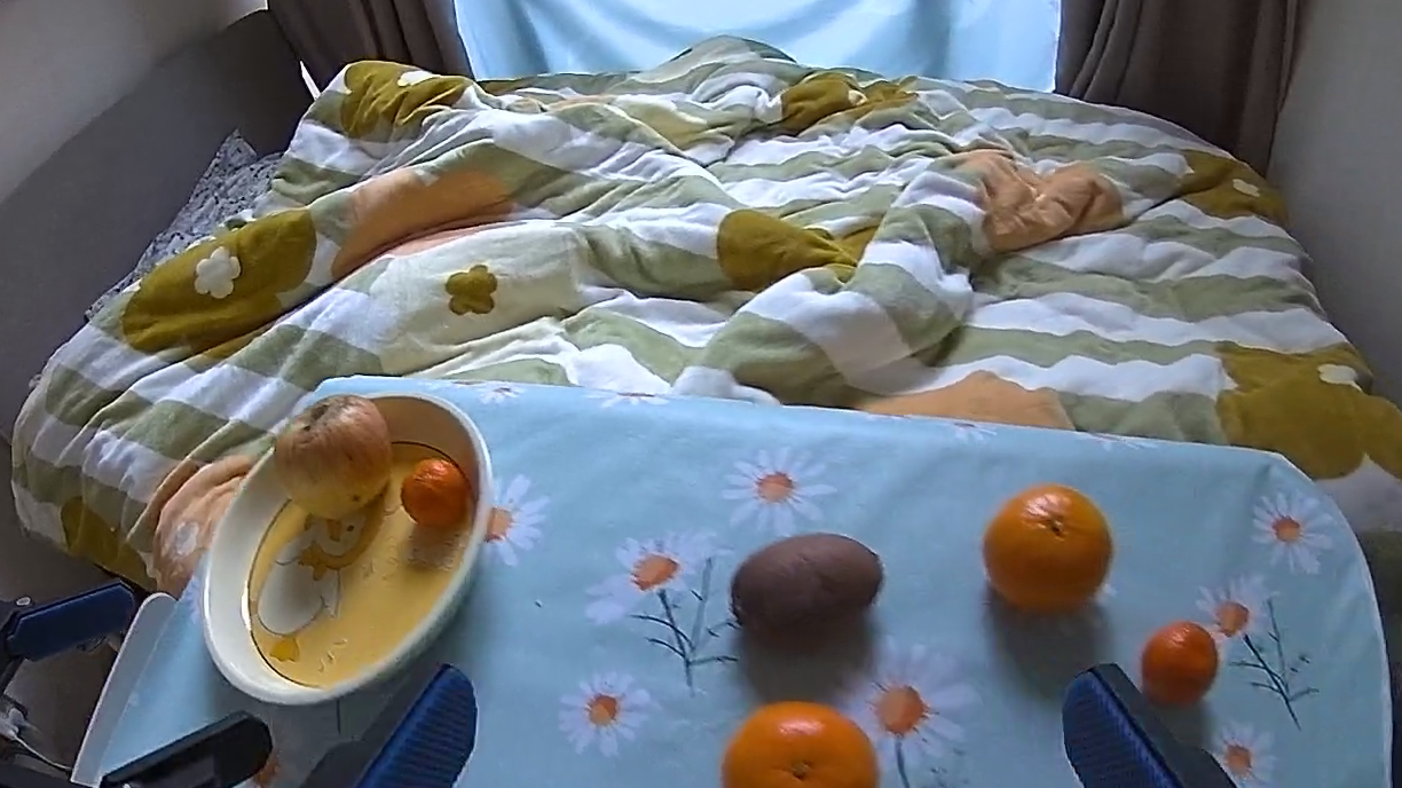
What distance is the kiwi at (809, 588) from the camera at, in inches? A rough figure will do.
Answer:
11 in
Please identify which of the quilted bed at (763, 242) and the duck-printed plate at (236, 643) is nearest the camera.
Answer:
the duck-printed plate
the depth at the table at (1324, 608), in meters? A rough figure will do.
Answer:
0.28 m
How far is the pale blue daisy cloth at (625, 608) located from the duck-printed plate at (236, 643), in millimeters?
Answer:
231 mm
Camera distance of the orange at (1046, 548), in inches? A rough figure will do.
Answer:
11 in
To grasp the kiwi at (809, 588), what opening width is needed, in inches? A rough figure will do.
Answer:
2 in
